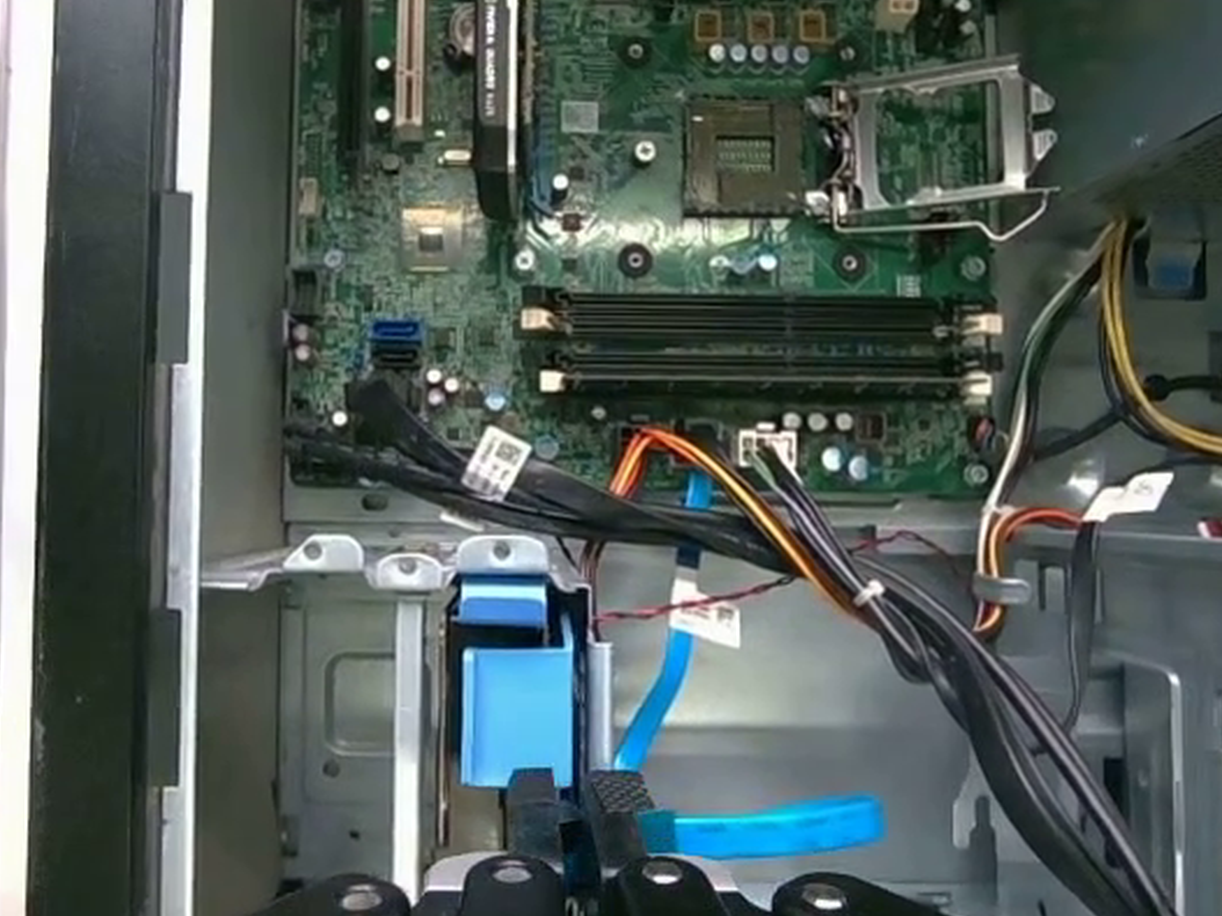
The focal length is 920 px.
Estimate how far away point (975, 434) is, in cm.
31.2
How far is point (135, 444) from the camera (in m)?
0.161
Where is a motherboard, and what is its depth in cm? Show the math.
Location: (592, 202)
Edges: (297, 182), (993, 196)
Apparent size = √((993 - 297)² + (196 - 182)²) = 696 px
Actual size ≈ 23.2 cm
Depth = focal length × actual size / apparent size = 920 × 23.2 / 696 = 30.7 cm
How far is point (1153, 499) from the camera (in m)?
0.237
